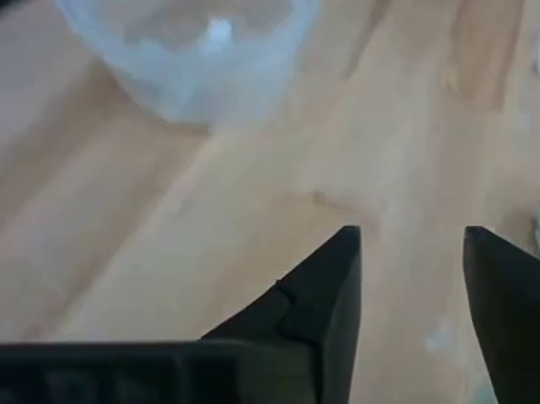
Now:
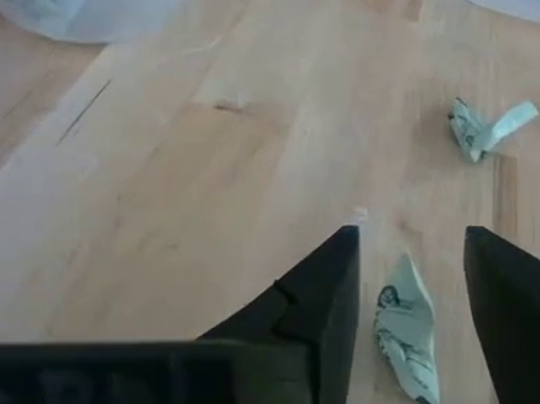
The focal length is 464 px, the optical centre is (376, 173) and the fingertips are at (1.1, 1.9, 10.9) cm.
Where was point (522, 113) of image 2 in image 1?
out of view
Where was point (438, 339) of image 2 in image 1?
out of view
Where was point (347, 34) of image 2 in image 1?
[433, 124]
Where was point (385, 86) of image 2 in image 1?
[468, 184]
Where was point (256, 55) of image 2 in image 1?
[349, 144]
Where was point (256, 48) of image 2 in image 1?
[349, 136]
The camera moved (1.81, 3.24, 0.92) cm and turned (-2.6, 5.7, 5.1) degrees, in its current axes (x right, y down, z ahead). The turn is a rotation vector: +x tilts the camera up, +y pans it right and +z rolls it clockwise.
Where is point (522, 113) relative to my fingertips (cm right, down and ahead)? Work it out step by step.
Same point in image 1: out of view, so can't triangulate
Depth ≈ 18.5 cm
Right of the camera = (x - centre x) * depth / focal length = (522 - 376) * 18.5 / 464 = 5.8 cm
Down from the camera = (y - centre y) * depth / focal length = (113 - 173) * 18.5 / 464 = -2.4 cm
Offset = (right, down, depth) - fingertips = (5.8, -2.4, 18.5) - (1.1, 1.9, 10.9) = (4.7, -4.3, 7.6) cm
Would closing now pinch that exact spot? no
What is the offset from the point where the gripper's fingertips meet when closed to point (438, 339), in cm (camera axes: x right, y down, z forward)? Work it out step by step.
Same point in image 1: out of view, so can't triangulate
Depth ≈ 15.1 cm
Right of the camera = (x - centre x) * depth / focal length = (438 - 376) * 15.1 / 464 = 2.0 cm
Down from the camera = (y - centre y) * depth / focal length = (339 - 173) * 15.1 / 464 = 5.4 cm
Offset = (right, down, depth) - fingertips = (2.0, 5.4, 15.1) - (1.1, 1.9, 10.9) = (0.9, 3.5, 4.2) cm
Would closing now pinch that exact spot? no
